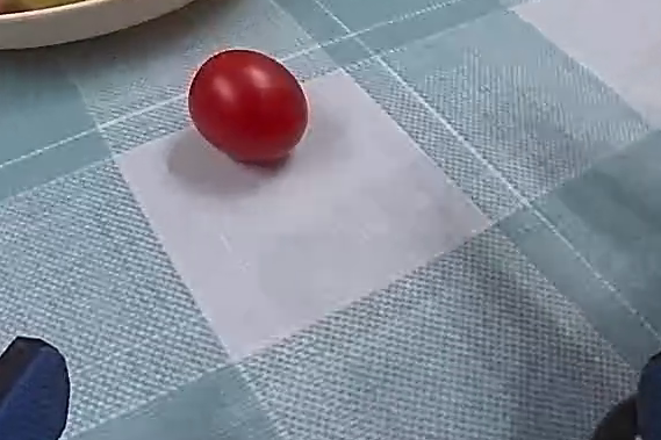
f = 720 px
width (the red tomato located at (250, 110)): 4cm
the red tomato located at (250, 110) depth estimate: 20cm
